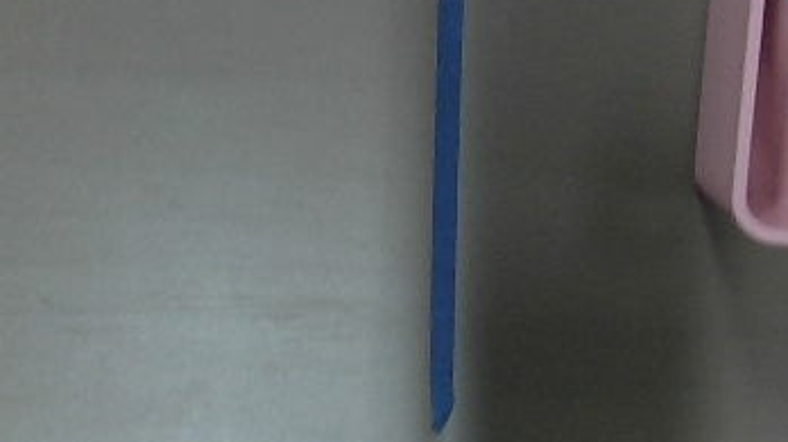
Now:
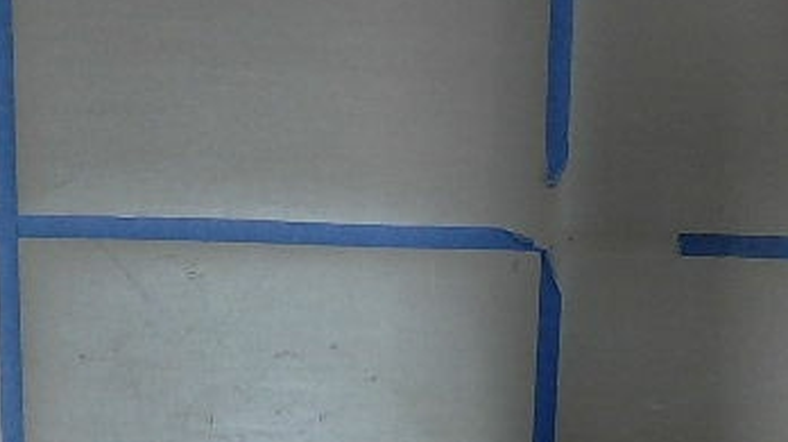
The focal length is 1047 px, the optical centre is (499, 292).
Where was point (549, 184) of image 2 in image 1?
[433, 435]
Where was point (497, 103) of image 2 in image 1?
[379, 350]
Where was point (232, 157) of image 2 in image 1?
[100, 404]
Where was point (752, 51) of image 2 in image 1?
[648, 297]
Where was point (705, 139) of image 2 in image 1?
[598, 387]
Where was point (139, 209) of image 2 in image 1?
out of view
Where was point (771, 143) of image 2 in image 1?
[667, 391]
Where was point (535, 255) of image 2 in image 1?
out of view
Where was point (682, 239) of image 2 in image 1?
out of view
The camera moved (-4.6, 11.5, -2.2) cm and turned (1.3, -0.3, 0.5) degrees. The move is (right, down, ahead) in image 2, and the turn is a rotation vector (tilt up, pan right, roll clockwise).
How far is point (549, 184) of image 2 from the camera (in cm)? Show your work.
Match in image 1: (433, 435)
Lens distortion: small
Corrected for the turn = (433, 435) rotated by (-1.3, 0.3, -0.5) degrees = (440, 460)
Disparity in y = 460 − 184 = 276 px
Pixels from centre = 460 − 292 = 168 px
Depth = (focal length × move down − pixels from centre × move ahead) / disparity = (1047 × 11.5 − 168 × (-2.2)) / 276 = (12040.5 − (-369.6)) / 276 = 12410.1 / 276 = 45.0 cm
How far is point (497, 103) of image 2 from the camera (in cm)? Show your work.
Match in image 1: (379, 350)
Lens distortion: small
Corrected for the turn = (379, 350) rotated by (-1.3, 0.3, -0.5) degrees = (385, 375)
Disparity in y = 375 − 103 = 272 px
Pixels from centre = 375 − 292 = 83 px
Depth = (focal length × move down − pixels from centre × move ahead) / disparity = (1047 × 11.5 − 83 × (-2.2)) / 272 = (12040.5 − (-182.6)) / 272 = 12223.1 / 272 = 44.9 cm
